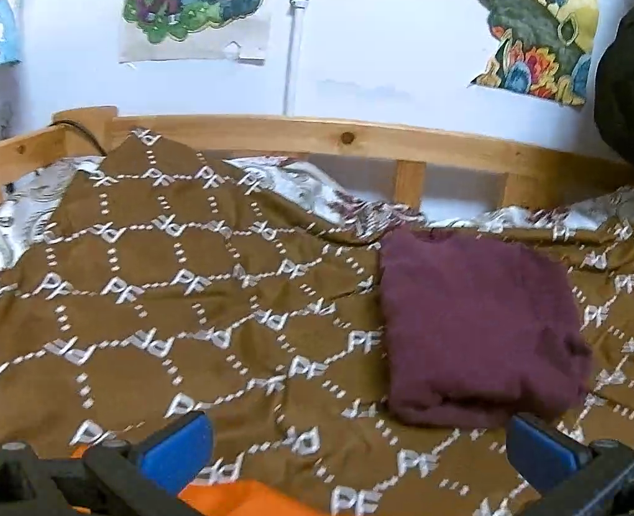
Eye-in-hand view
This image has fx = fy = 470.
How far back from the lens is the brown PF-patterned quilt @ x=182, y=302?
434 mm.
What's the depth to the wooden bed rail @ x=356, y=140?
706 mm.
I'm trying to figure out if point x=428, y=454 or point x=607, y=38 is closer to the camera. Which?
Point x=428, y=454.
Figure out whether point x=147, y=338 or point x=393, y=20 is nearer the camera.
Point x=147, y=338.
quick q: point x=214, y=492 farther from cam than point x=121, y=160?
No.
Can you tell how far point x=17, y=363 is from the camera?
265 mm.
